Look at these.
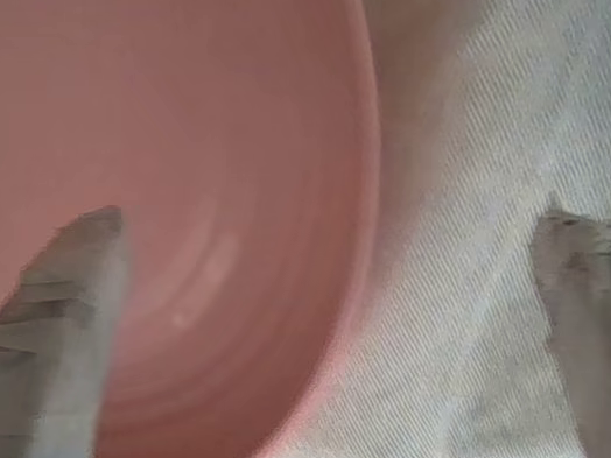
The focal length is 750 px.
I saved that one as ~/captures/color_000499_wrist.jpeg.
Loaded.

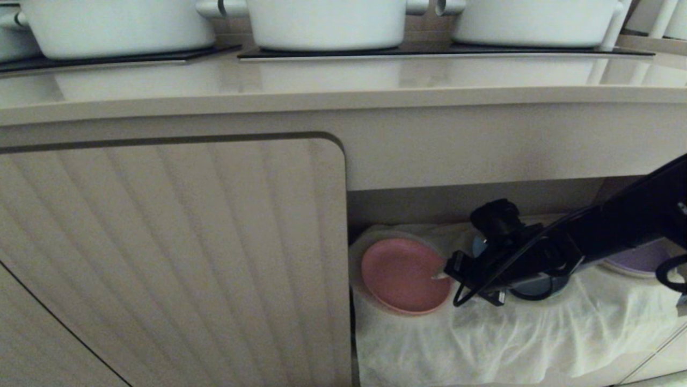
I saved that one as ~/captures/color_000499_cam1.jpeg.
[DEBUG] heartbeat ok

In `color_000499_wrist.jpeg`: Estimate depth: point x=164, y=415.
6.8 inches

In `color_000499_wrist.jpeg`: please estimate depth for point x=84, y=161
6.8 inches

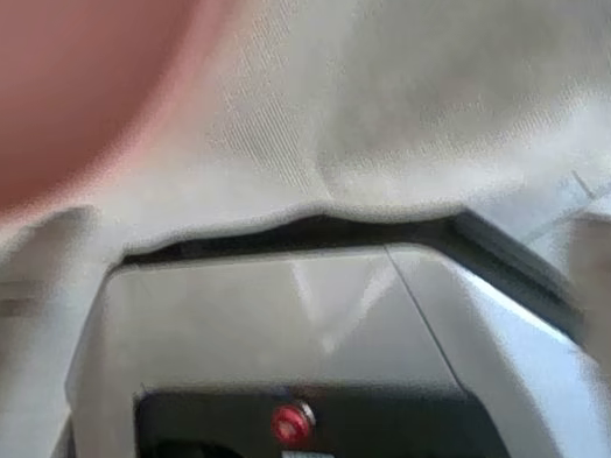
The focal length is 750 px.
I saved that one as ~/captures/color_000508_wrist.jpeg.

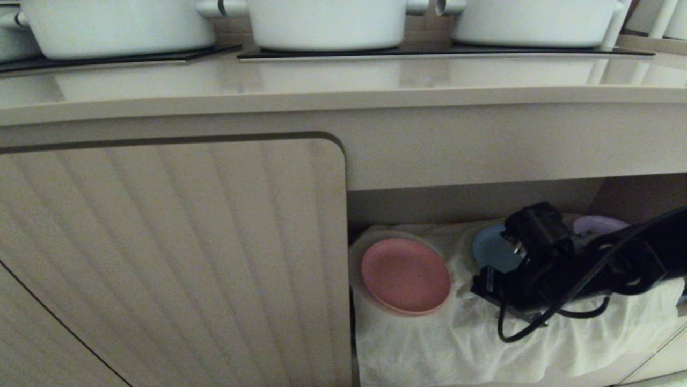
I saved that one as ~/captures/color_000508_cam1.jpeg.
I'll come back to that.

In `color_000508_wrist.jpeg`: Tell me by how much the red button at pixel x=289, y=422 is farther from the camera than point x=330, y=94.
12.5 inches

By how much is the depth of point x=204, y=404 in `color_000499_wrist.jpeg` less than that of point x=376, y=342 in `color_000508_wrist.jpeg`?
10.4 inches

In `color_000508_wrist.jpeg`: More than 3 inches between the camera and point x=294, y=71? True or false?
true

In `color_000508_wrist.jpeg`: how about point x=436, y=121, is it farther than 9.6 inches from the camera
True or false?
false

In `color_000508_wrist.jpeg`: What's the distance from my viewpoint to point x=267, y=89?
6.7 inches

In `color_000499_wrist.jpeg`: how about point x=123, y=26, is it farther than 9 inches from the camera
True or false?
false

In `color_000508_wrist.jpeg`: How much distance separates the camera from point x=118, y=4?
7.0 inches

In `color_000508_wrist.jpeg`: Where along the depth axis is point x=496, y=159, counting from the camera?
6.6 inches

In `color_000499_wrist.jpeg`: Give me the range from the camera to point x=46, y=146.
6.9 inches

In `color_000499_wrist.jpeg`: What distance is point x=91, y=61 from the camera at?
6.5 inches

